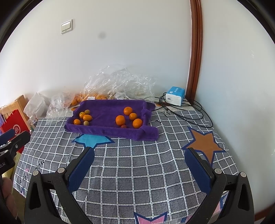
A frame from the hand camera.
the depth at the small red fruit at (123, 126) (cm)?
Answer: Approximately 39.0 centimetres
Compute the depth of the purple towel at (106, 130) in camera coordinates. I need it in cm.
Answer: Approximately 36.2 centimetres
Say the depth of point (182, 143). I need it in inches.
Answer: Approximately 13.3 inches
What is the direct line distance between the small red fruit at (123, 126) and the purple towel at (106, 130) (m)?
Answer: Approximately 0.064 metres
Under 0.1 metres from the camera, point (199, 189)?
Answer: No
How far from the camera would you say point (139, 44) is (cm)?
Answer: Approximately 50.4 centimetres
